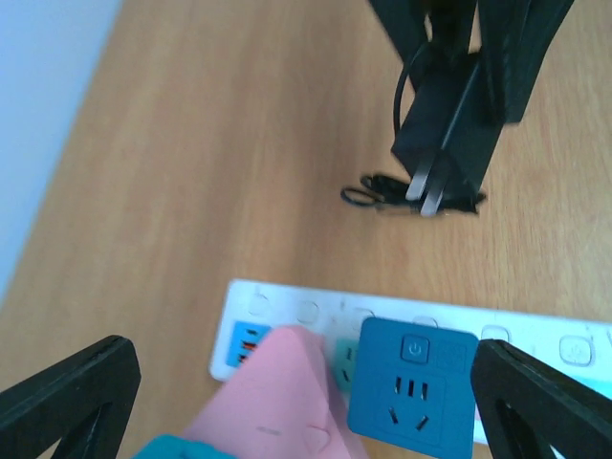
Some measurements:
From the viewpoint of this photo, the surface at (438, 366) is 0.181 meters away.
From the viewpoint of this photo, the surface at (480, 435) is 0.217 meters away.
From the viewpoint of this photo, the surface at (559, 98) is 0.300 meters away.
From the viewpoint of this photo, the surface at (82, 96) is 0.545 meters away.
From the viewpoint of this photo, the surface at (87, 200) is 0.452 meters away.
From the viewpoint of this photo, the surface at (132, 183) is 0.435 meters away.
